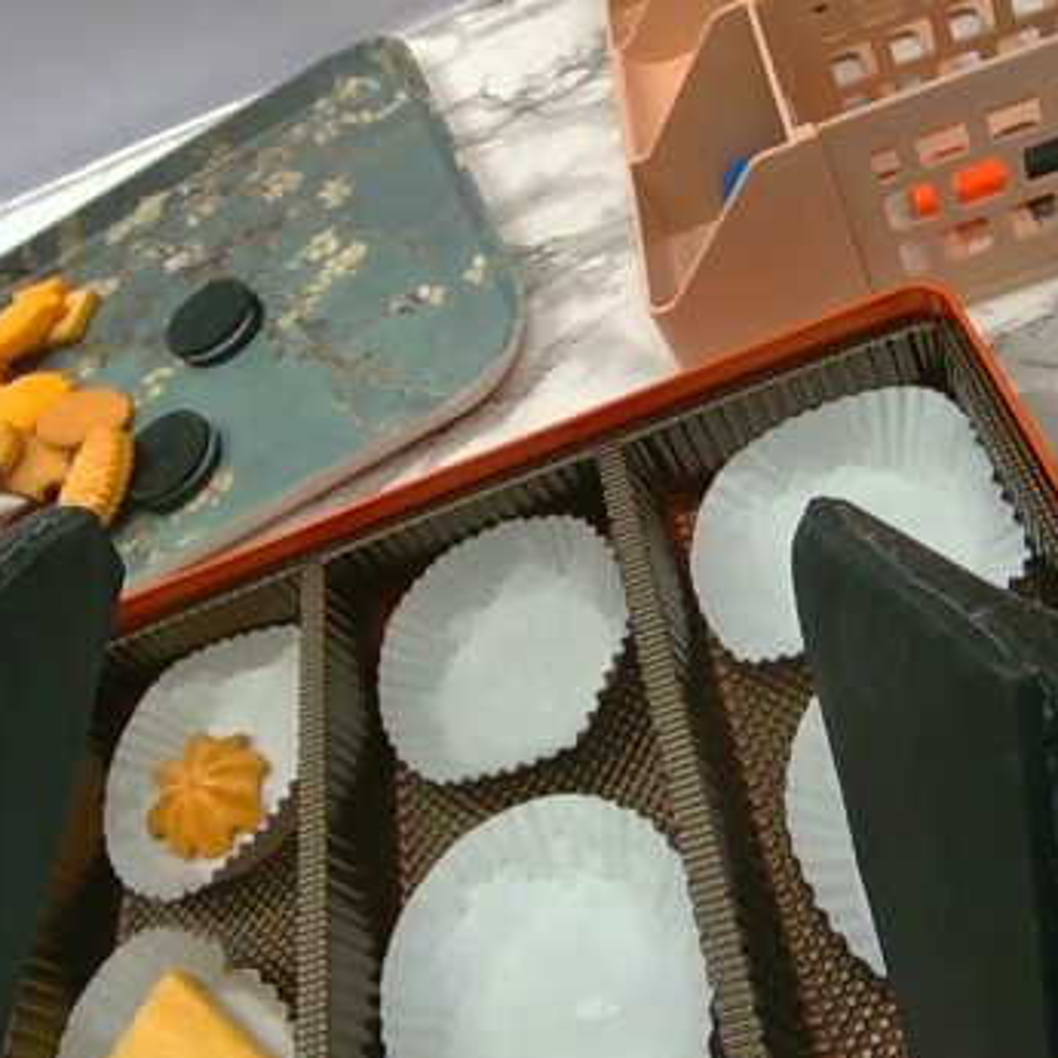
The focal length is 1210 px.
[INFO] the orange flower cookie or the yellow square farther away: The orange flower cookie
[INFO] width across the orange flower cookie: 3.5 centimetres
